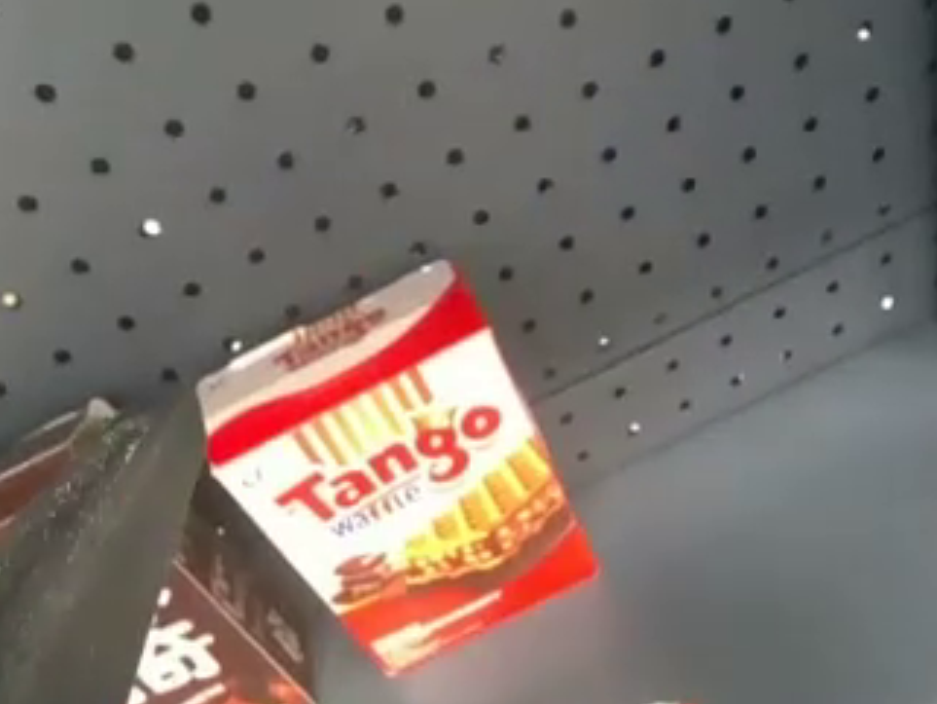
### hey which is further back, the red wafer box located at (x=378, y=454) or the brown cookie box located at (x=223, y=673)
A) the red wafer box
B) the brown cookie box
B) the brown cookie box

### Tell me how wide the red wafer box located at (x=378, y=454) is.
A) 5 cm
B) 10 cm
B) 10 cm

